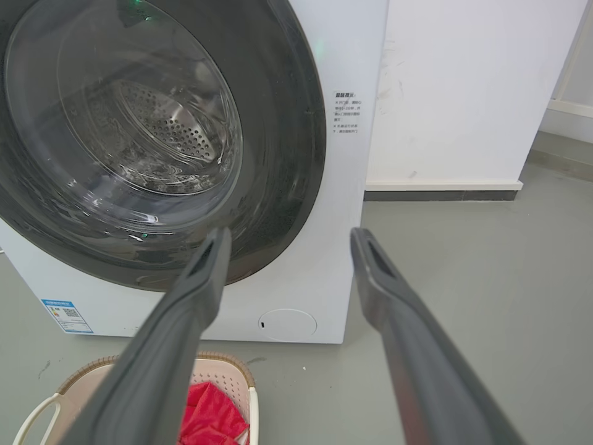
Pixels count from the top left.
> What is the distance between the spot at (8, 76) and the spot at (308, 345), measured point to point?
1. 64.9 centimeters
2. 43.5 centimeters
1
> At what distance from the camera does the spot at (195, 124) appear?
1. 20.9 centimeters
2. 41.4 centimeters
2
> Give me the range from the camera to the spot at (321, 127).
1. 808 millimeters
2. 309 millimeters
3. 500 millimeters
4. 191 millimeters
2
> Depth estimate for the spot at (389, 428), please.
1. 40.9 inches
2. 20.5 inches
2
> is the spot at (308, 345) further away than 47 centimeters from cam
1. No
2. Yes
2
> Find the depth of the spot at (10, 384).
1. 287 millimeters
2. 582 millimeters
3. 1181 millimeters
2
